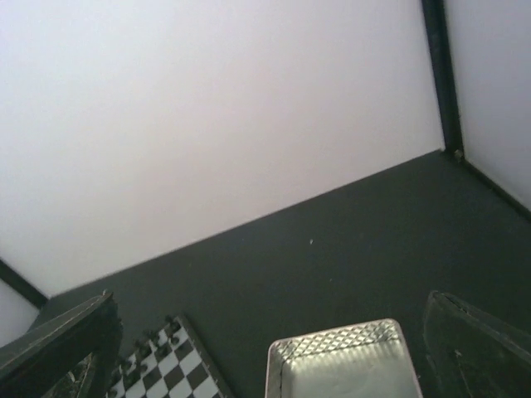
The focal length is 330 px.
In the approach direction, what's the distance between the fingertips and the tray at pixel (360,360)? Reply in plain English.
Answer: Close to 0.214 m.
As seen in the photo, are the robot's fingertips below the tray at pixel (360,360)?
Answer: No.
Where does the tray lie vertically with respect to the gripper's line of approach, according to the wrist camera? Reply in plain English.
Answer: 0.296 m down in the tool frame.
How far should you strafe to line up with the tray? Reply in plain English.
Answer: About 0.120 m to the right, I think.
